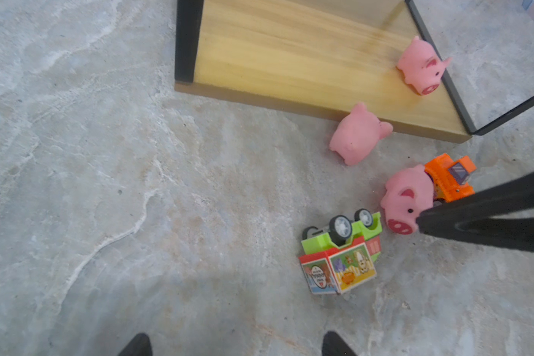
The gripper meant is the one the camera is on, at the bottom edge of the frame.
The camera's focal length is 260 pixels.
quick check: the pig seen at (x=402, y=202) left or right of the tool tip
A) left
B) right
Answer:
B
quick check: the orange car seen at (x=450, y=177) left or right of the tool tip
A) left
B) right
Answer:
B
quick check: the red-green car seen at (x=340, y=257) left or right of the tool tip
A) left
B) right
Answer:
B
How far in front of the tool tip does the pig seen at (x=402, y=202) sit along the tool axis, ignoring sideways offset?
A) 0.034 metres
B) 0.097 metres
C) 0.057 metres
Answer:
B
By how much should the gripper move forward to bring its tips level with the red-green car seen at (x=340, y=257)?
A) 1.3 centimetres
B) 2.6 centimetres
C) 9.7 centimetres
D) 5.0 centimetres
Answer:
D
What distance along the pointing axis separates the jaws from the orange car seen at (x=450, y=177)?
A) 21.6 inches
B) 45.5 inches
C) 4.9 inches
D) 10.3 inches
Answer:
C
